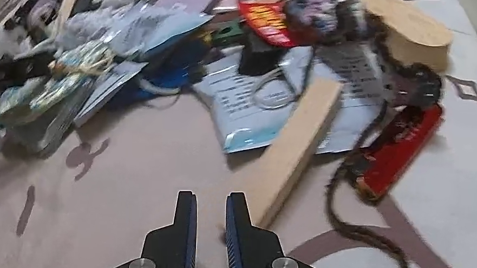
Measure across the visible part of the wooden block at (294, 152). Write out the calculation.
Physical size ≈ 2.0 cm
Endpoints: (274, 140), (308, 161)
Apparent size = √((308 - 274)² + (161 - 140)²) = 40 px
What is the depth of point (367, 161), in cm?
15.0
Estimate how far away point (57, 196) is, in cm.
18.8
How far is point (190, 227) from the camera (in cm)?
10.1
